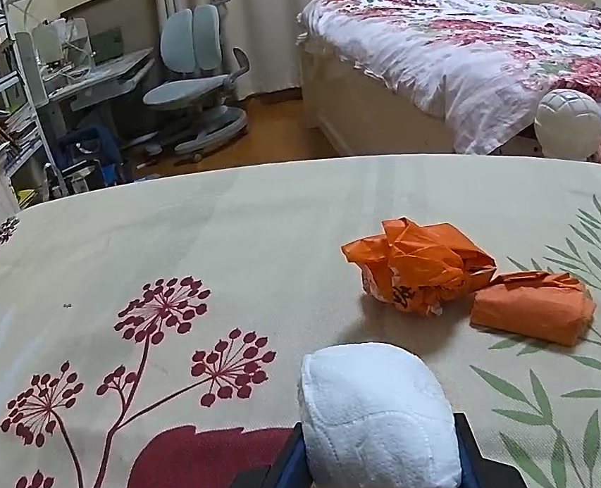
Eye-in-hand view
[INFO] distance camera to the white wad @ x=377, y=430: 9.1 centimeters.
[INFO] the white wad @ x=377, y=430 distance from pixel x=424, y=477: 1.6 centimeters.
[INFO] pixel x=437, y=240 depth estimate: 17.7 centimeters.
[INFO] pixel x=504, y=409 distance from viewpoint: 14.1 centimeters.
